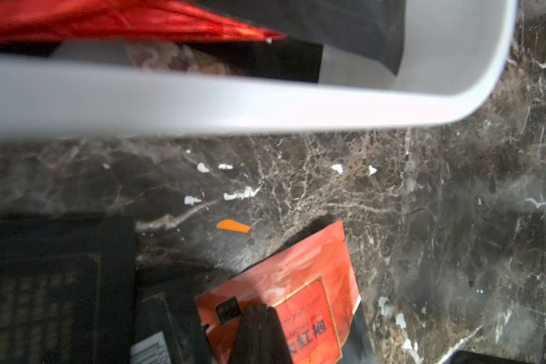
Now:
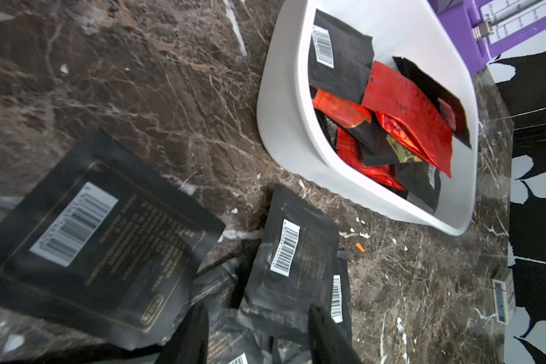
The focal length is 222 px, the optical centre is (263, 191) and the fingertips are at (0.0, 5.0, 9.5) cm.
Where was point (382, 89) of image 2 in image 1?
out of view
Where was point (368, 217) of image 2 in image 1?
[243, 147]
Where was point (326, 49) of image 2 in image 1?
out of view
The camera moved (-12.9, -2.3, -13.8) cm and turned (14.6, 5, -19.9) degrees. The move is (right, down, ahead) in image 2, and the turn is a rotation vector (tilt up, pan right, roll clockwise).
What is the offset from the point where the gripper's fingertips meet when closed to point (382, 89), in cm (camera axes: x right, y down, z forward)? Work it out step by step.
Same point in image 1: out of view, so can't triangulate
Depth ~ 18.3 cm
Right of the camera ~ 9.9 cm
Down from the camera ~ -7.9 cm
Offset = (right, down, depth) - fingertips = (9.9, -7.9, 18.3) - (0.0, 5.0, 9.5) = (9.9, -12.9, 8.8) cm
Is that point where the fingertips would close? no
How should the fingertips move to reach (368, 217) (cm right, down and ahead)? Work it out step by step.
Same point in image 1: (243, 147)
Lens distortion: small
Without the rotation = (243, 147) rotated by (-14.6, -5, 19.9) degrees = (231, 195)
Disparity in x = 231 - 368 = -137 px
Pixels from centre = 231 - 263 = -32 px
Depth = (focal length * move right - pixels from centre * move ahead) / disparity = (222 * (-12.9) - (-32) * (-13.8)) / (-137) = (-2863.8 - 441.6) / (-137) = -3305.4 / (-137) = 24.1 cm
Right of the camera ~ 11.4 cm
Down from the camera ~ 2.6 cm
Offset = (right, down, depth) - fingertips = (11.4, 2.6, 24.1) - (0.0, 5.0, 9.5) = (11.4, -2.4, 14.6) cm
Is that point where the fingertips would close? no
